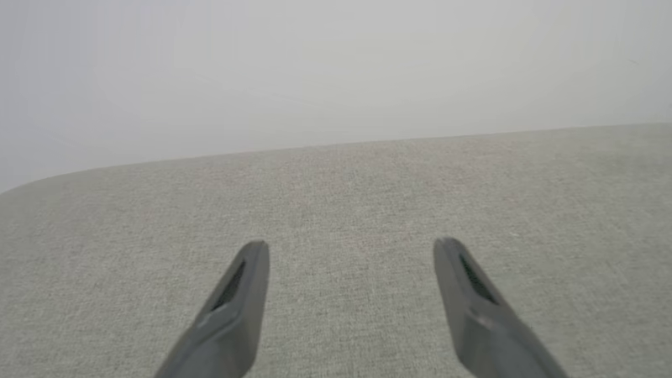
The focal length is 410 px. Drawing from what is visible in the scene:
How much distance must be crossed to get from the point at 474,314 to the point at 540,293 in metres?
0.156

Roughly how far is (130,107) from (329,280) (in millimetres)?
401

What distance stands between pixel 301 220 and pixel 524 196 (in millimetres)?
156

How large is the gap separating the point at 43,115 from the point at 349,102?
1.215 ft

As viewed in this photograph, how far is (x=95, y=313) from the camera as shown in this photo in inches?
9.32

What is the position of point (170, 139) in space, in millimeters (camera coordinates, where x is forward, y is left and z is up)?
(539, 209, 65)

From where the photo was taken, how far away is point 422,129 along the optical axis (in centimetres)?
56.2

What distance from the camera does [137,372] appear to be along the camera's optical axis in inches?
7.89

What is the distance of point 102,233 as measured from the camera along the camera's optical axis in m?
0.306

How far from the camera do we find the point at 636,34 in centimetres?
51.9

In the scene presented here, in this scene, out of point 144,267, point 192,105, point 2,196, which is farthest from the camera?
point 192,105

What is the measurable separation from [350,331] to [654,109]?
0.619 metres

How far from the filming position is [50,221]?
1.096 ft

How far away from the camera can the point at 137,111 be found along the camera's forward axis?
517mm

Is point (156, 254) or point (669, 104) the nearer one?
point (156, 254)

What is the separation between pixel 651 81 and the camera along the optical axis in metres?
0.555

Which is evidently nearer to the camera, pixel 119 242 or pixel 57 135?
pixel 119 242

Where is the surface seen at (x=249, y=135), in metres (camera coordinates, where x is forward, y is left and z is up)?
(0.545, 0.112, 0.070)

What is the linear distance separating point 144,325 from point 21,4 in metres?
0.418

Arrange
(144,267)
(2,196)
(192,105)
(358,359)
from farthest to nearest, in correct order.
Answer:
(192,105)
(2,196)
(144,267)
(358,359)

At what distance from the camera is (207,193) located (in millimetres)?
337

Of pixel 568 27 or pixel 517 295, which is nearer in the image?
pixel 517 295

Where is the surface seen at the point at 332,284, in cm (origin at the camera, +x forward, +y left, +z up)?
(23.2, 0.2, -5.2)
